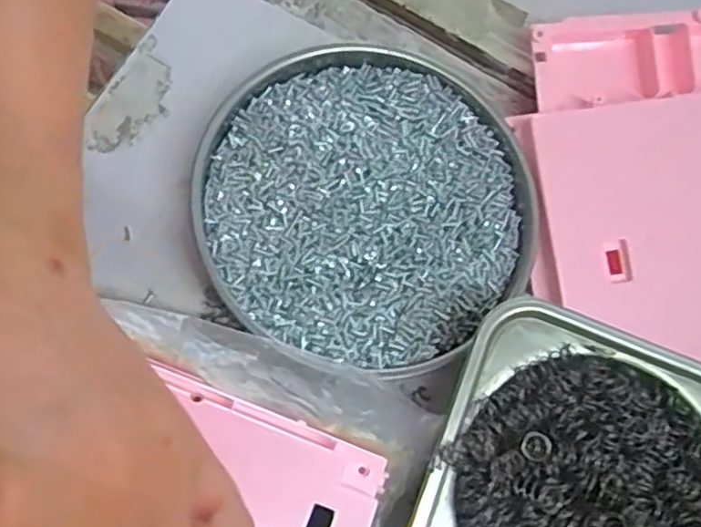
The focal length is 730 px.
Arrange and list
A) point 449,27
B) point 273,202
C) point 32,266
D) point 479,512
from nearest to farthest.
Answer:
1. point 32,266
2. point 479,512
3. point 273,202
4. point 449,27

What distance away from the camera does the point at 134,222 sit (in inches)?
11.53

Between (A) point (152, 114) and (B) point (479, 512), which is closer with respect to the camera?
(B) point (479, 512)

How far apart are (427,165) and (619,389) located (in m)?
0.116

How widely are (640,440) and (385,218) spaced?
0.414 feet

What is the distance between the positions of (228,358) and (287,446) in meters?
0.044

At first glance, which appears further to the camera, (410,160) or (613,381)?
(410,160)

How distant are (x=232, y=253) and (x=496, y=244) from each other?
0.106 meters

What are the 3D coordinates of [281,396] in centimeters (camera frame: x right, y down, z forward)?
(-2.4, 4.6, 25.6)

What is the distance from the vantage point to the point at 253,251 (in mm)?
286

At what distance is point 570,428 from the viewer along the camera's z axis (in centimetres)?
25.0

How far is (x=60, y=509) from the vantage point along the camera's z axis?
0.484 ft

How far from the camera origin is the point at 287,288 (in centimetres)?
28.6

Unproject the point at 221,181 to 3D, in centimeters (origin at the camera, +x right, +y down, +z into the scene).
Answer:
(-5.1, -3.2, 28.8)

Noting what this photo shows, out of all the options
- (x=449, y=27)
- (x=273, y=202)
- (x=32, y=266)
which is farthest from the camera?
(x=449, y=27)

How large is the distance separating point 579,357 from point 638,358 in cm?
2.2

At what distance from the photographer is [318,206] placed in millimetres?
293

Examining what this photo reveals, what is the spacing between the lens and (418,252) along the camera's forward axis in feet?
0.983

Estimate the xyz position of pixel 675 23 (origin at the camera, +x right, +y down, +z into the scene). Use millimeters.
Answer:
(144, -106, 324)

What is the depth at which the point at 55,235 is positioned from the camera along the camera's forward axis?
19.3cm

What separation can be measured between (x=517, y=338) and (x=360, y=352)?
5.9 cm

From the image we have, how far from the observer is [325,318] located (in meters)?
0.283
